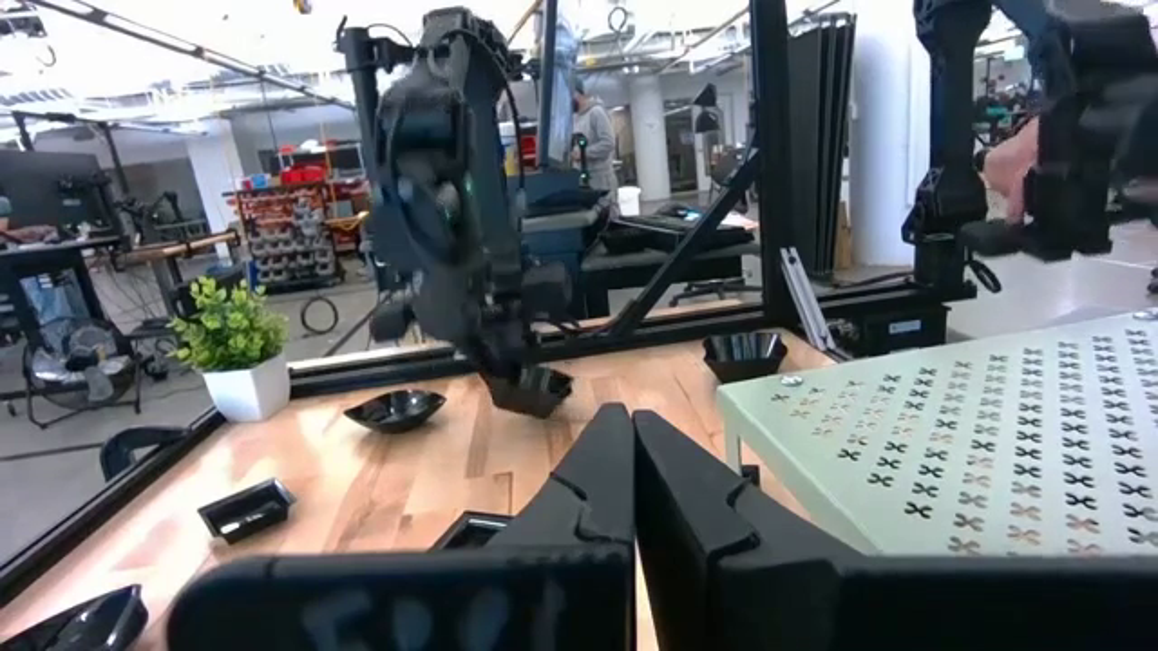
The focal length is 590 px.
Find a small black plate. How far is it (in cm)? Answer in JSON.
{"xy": [400, 409], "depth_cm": 65.7}
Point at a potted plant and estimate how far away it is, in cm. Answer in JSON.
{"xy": [230, 335], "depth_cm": 70.5}
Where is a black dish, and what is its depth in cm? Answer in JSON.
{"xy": [757, 349], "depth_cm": 71.5}
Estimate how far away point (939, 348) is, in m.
0.28
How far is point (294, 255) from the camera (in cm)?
433.5
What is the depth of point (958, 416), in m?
0.21
